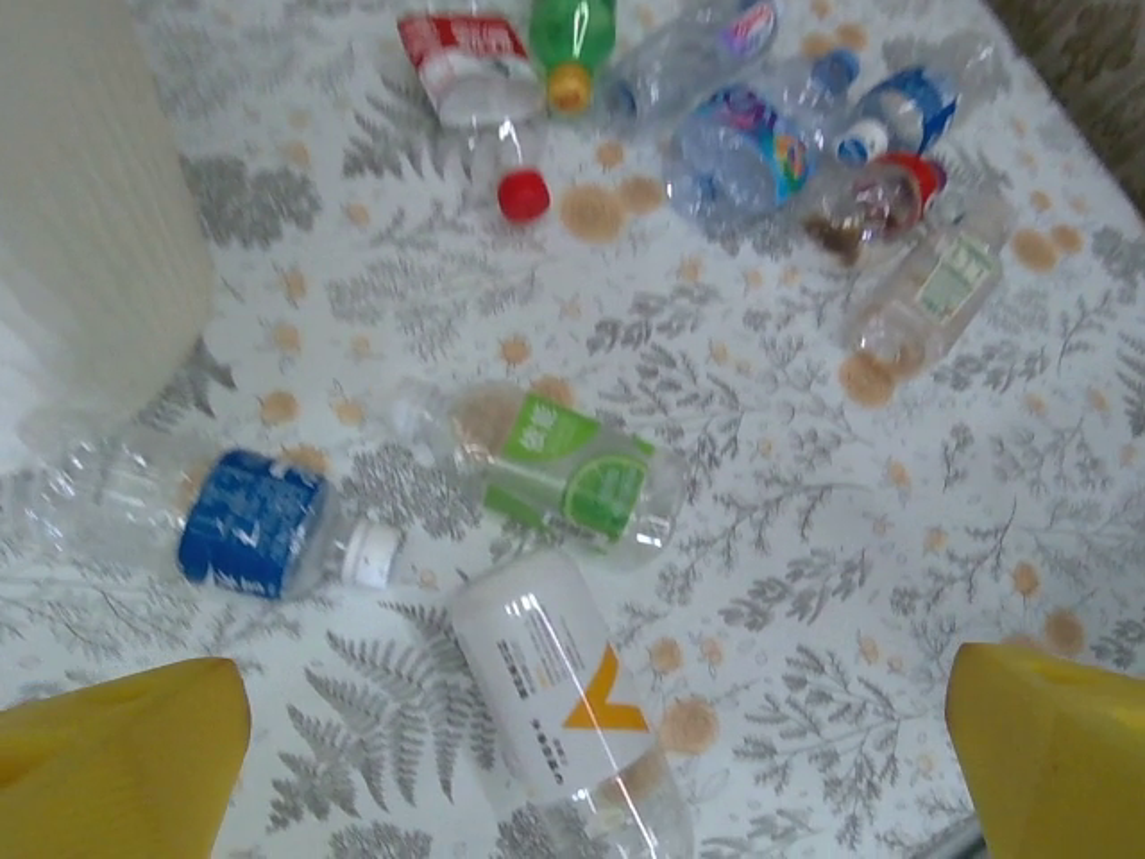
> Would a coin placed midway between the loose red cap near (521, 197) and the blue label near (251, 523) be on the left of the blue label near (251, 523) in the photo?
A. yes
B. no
B
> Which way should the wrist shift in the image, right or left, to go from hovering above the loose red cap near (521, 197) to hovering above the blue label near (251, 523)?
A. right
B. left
B
